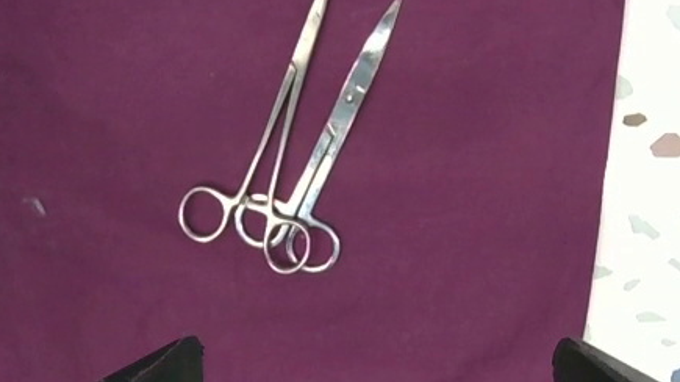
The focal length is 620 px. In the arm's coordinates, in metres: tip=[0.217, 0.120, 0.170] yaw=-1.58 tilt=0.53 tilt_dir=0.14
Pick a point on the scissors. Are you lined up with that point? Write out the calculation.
Scissors: at (299, 207)
Going straight down, the gripper lands at: (408, 202)
Offset right in the picture ≈ -0.054 m
Offset up in the picture ≈ -0.003 m
Picture right, in the arm's axes = (cos(yaw), sin(yaw)) = (cos(-1.58), sin(-1.58)) = (-0.009, -1.000)
Picture up, in the arm's axes = (-sin(yaw), cos(yaw)) = (1.000, -0.009)
Move = offset right × picture right + offset up × picture up = -0.054 × (-0.009, -1.000) + (-0.003) × (1.000, -0.009) = (-0.003, 0.054) m
New position = tip + move = (0.217, 0.120) + (-0.003, 0.054) = (0.214, 0.174) m
Length of the move = √((-0.003)² + 0.054²) = 0.054 m
Lined up (within 0.02 m)? 0.054 ≥ 0.02, so no
